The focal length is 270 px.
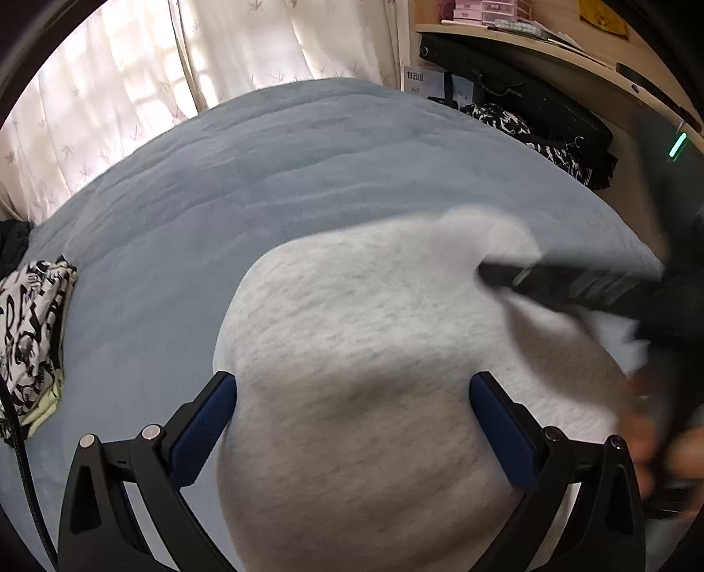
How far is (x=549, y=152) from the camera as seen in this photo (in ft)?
1.76

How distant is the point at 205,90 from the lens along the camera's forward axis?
738mm

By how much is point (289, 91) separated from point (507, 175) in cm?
77.0

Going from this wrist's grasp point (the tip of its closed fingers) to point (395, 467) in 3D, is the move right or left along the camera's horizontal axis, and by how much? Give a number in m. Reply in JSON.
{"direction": "right", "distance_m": 0.020}

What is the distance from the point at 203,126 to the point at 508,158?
81.5cm

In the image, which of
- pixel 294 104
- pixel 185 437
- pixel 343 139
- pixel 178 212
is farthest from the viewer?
pixel 294 104

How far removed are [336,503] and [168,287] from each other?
0.28m

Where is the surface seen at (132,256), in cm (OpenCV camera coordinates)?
(-31.8, -6.1, 29.6)

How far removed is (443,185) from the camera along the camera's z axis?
31.9 cm

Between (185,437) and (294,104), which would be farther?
(294,104)

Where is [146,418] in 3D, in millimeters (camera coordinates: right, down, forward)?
(-178, 105, 169)

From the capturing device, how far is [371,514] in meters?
0.09

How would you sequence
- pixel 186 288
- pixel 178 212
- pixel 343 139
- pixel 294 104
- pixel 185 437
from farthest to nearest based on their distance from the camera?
pixel 294 104, pixel 343 139, pixel 178 212, pixel 186 288, pixel 185 437

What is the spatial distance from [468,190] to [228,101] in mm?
982

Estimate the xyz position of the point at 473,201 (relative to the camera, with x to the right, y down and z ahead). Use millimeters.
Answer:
(153, -121, 296)

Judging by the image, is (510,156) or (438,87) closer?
(510,156)

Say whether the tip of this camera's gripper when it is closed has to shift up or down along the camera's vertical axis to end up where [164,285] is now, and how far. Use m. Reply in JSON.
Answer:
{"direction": "up", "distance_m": 0.049}

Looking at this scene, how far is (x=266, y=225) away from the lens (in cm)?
29.5

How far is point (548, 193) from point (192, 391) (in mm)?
505

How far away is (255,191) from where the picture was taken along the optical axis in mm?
343

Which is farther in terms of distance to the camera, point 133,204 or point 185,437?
point 133,204

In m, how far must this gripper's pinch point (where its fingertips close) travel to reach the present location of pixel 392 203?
0.23

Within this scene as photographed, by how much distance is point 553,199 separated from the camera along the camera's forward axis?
0.30 m

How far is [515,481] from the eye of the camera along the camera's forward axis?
6.6 cm

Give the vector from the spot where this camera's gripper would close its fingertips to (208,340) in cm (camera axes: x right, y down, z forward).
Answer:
(-12.5, 0.2, 8.3)

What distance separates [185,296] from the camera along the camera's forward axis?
0.804 ft

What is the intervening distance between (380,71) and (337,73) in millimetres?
187
